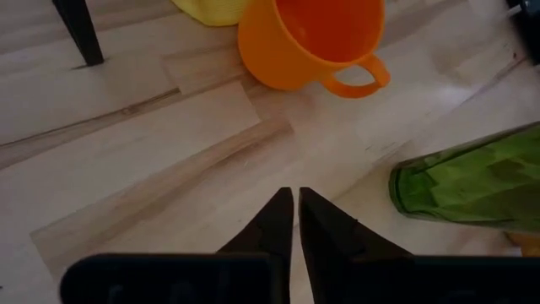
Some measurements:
If the gripper were to line up with the small orange mug near (306,38), would it shift left or right?
A: left B: right
B

How far are you from the green tumbler near (469,185)? Measure from the fingertips.
A: 17.6 centimeters B: 26.7 centimeters
A

How far to go forward till I'm level with the small orange mug near (306,38)?
A: 18.0 centimeters B: 10.9 centimeters C: 29.9 centimeters D: 49.5 centimeters
A

